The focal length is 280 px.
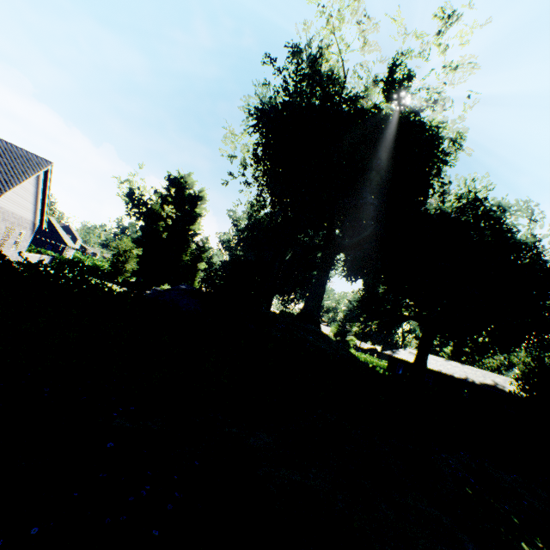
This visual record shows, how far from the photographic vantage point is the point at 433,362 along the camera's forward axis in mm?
43344

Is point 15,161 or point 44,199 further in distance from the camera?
point 44,199

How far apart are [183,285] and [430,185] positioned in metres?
24.3

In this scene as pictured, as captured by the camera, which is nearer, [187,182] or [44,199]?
[44,199]

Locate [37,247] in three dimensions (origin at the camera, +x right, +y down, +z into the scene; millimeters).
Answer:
(-48333, -5681, 55938)

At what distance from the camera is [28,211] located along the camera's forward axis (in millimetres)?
20500

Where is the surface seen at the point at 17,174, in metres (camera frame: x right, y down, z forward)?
(-15.85, -6.17, 16.94)

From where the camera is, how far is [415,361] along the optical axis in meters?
37.1

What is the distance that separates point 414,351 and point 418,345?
13.1 m

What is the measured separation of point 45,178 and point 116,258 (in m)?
7.39

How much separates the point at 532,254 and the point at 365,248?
1675cm

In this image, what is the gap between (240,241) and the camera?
5847 cm

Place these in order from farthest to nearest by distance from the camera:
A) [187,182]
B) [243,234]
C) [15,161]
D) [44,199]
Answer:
[243,234]
[187,182]
[44,199]
[15,161]

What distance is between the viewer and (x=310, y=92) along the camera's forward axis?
59.7ft

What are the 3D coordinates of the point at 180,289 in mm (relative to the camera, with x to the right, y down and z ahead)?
(-8433, 1259, 24422)

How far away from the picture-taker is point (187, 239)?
53.4 meters

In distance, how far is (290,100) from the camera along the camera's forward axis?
1226 inches

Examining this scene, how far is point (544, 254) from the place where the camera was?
29859 mm

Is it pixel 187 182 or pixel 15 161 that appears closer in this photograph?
pixel 15 161

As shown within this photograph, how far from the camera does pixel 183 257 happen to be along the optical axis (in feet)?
177

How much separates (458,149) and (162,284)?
156 ft

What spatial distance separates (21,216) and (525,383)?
40294 mm

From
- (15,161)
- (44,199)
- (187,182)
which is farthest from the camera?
(187,182)
